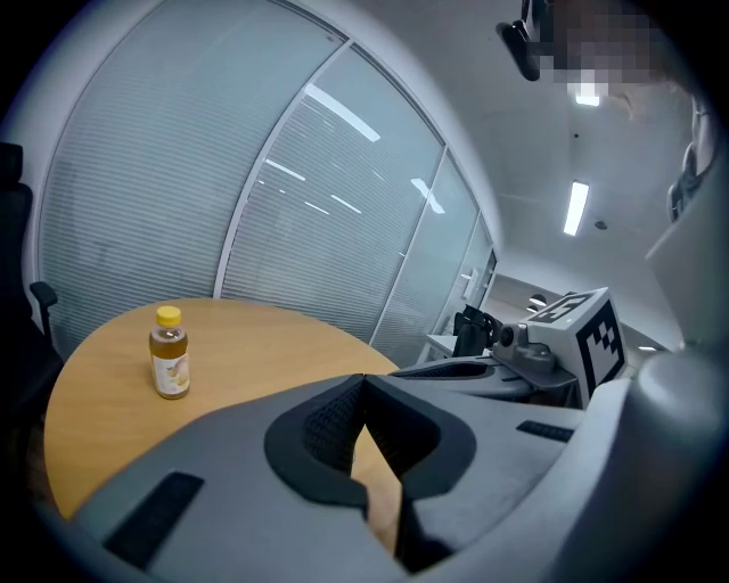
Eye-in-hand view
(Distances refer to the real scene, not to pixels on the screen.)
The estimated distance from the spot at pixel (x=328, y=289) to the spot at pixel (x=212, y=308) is 59.7 cm.
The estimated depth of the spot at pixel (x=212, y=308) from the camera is 53.8 cm.
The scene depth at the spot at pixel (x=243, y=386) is 31.2 cm.
